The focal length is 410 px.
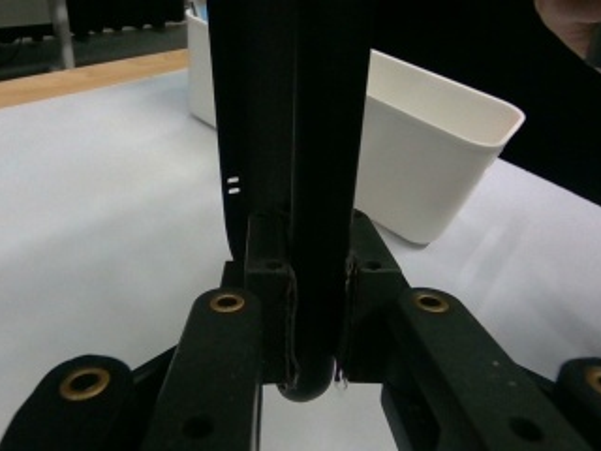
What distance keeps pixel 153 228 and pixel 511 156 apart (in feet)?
1.607

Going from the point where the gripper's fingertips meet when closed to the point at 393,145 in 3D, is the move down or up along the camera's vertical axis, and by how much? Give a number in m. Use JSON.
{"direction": "up", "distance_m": 0.062}

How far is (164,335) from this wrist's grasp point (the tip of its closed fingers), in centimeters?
13.5

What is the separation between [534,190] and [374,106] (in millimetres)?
253

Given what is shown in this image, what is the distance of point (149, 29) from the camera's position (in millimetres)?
2315

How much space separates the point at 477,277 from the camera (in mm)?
314

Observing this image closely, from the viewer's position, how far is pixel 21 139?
31.4 centimetres

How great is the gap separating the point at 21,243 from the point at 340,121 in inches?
9.82

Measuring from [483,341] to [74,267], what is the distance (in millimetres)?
235

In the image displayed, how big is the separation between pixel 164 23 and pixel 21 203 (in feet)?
8.064

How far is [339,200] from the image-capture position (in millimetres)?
74

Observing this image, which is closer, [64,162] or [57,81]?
[64,162]

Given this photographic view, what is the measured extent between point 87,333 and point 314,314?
17.1cm

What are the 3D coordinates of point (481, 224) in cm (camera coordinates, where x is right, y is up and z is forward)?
(15.6, 0.1, 36.8)

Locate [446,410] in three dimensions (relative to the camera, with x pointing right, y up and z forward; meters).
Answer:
(0.019, -0.024, 0.055)

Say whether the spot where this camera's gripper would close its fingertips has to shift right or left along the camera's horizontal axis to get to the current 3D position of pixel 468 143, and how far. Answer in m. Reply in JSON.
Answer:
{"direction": "right", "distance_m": 0.101}

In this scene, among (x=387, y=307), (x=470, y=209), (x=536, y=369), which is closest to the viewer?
(x=387, y=307)

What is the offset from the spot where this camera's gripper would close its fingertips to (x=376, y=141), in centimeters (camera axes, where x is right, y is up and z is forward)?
(5.2, 6.6, 17.5)

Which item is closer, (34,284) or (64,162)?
(34,284)

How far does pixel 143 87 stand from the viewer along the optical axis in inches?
16.83

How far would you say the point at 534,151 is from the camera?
542 mm

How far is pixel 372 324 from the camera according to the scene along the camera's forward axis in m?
0.082

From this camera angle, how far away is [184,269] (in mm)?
252

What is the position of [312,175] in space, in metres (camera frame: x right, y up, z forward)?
(0.002, 0.009, 0.072)

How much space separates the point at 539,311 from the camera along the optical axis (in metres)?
0.301

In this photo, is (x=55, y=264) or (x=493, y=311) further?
(x=493, y=311)

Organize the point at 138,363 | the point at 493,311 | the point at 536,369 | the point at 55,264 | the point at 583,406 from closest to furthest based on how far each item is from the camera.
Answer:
the point at 583,406 → the point at 138,363 → the point at 55,264 → the point at 536,369 → the point at 493,311
